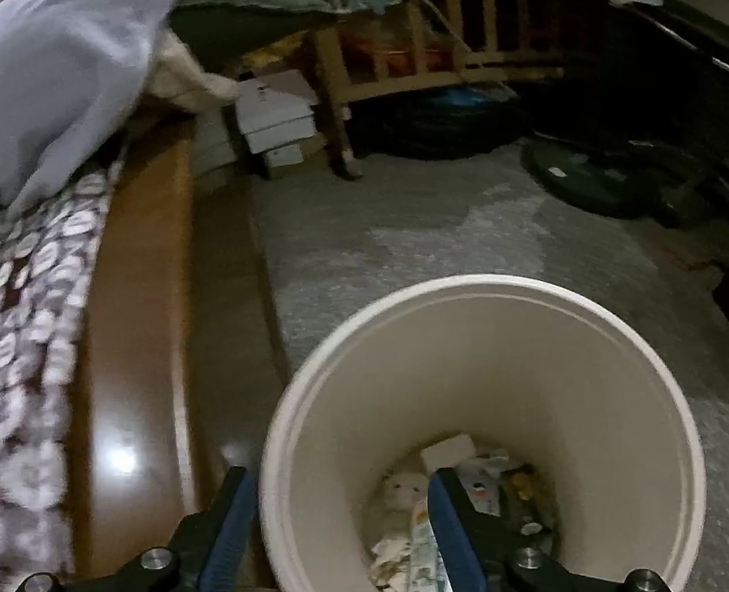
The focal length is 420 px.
**Can you tell how far the wooden crib near (433, 30) is from the camera (centimetres)? Roughly is fine.**
about 79 centimeters

**Depth of the pale blue pillow near (28, 98) from the viewer (centimetres)? Roughly is fine.**
about 22 centimeters

**Relative to the point at (199, 100), how far back does the point at (501, 252) sit (centimetres)? Roughly is fine.**
about 45 centimeters

**Say the depth of the cream trash bin near (635, 381). [centimetres] Roughly is fine.**
about 23 centimeters

**please estimate depth for the point at (155, 251)
[centimetres] Roughly is fine.**
about 23 centimeters

